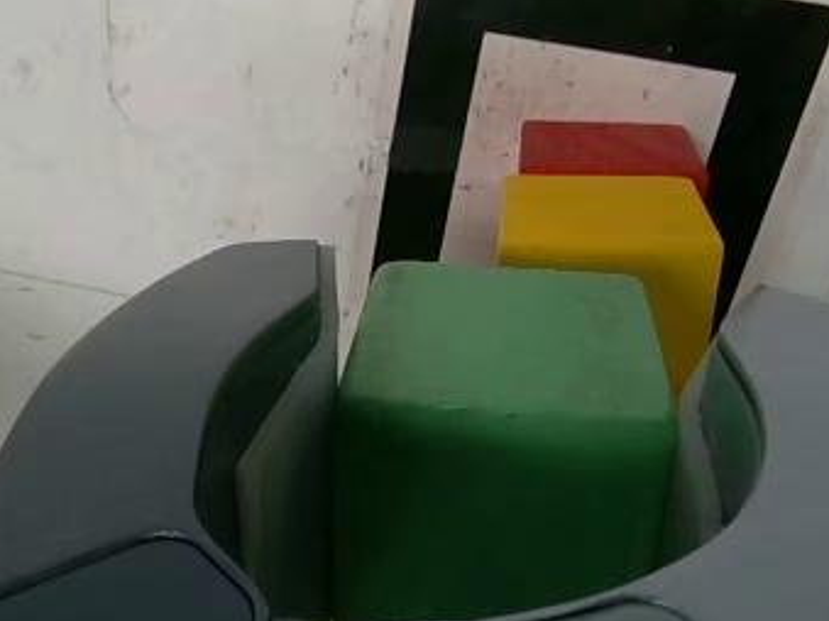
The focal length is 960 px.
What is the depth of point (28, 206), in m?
0.283
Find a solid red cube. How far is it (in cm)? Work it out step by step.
Pixel: (610, 150)
Endpoints: (522, 137), (706, 164)
Size in pixels = √((706 − 522)² + (164 − 137)²) = 186 px
Real size ≈ 4.2 cm
Distance = focal length × real size / size in pixels = 960 × 4.2 / 186 = 21.7 cm
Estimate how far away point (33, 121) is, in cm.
26.9
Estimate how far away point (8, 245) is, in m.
0.291
